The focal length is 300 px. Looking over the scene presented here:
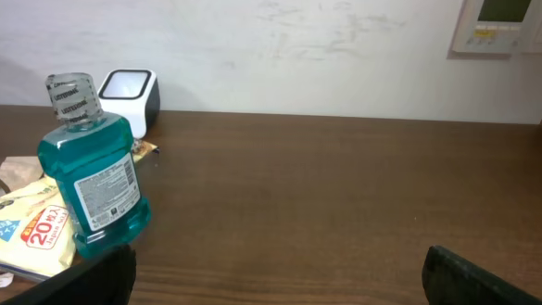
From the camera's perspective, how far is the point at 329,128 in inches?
22.97

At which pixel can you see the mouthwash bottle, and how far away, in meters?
(90,172), 0.259 meters

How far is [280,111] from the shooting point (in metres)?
0.642

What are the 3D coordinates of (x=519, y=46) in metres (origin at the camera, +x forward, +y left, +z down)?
(0.558, -0.477, -0.203)

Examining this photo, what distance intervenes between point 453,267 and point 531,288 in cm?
30.5

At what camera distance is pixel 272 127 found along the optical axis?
1.905ft

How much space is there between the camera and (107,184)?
0.275 metres

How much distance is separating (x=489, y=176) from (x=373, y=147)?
0.177m

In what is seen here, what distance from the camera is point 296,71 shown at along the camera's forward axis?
23.43 inches

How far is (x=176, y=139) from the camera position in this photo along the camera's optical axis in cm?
52.8

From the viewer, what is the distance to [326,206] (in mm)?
382

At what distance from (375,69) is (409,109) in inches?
4.89

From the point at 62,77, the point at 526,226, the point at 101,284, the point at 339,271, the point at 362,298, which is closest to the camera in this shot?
the point at 101,284

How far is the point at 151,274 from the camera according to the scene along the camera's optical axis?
289 millimetres

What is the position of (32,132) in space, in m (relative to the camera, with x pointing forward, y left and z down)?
(0.539, 0.423, -0.036)

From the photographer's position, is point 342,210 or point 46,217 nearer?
point 46,217

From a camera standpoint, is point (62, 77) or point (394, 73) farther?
point (394, 73)

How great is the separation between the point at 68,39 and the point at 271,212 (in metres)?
0.525
